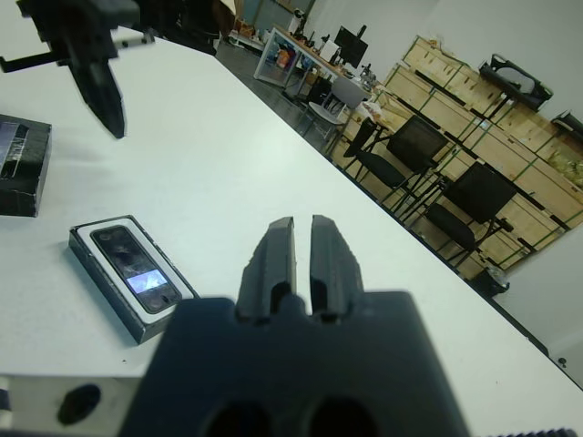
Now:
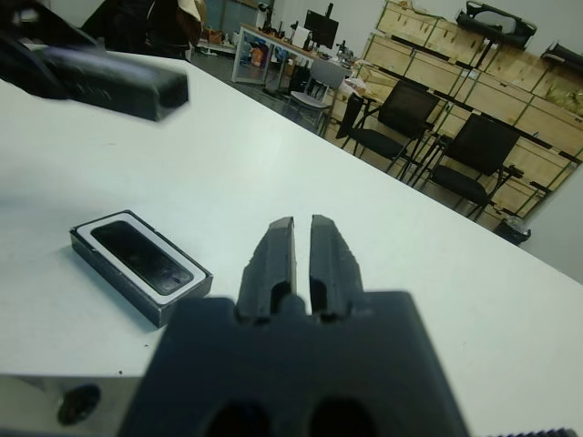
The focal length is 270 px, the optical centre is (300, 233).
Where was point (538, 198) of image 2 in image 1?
[523, 254]
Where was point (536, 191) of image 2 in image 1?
[522, 248]
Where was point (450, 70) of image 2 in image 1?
[464, 115]
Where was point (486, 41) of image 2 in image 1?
[503, 96]
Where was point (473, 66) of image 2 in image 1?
[486, 117]
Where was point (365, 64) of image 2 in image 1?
[385, 91]
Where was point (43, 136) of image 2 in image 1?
[58, 115]
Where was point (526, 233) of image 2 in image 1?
[505, 286]
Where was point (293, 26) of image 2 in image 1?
[324, 39]
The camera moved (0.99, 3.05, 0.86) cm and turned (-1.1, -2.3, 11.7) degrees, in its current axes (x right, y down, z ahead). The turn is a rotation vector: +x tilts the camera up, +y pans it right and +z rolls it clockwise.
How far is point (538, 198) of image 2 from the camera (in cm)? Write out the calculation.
In image 1: (523, 254)
Lens distortion: small
With the camera's turn undone = (523, 254) rotated by (1.1, 2.3, -11.7) degrees = (541, 201)
Shift in x = 541 - 538 = 3 px, too small to triangulate
Depth: about 215.5 cm
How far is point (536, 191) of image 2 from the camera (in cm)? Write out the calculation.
In image 1: (522, 248)
Lens distortion: small
With the camera's turn undone = (522, 248) rotated by (1.1, 2.3, -11.7) degrees = (539, 195)
Shift in y = 195 - 191 = 4 px, too small to triangulate
Depth: about 214.9 cm
